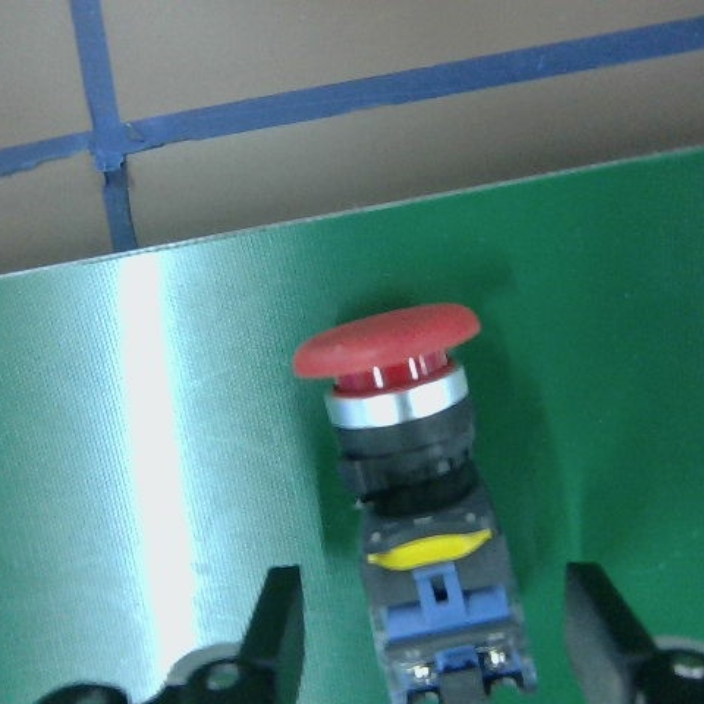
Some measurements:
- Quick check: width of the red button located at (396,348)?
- 1.7 cm.
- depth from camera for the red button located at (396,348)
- 14.0 cm.
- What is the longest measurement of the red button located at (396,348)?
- 4.0 cm.
